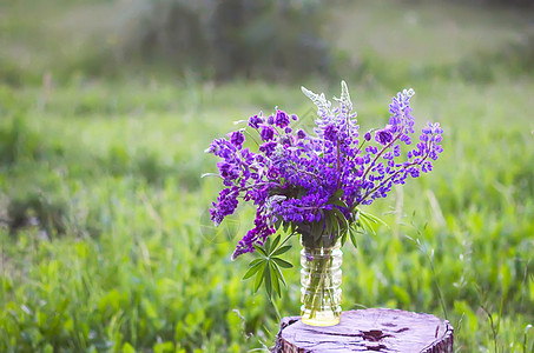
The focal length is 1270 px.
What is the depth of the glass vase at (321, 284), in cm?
229.0
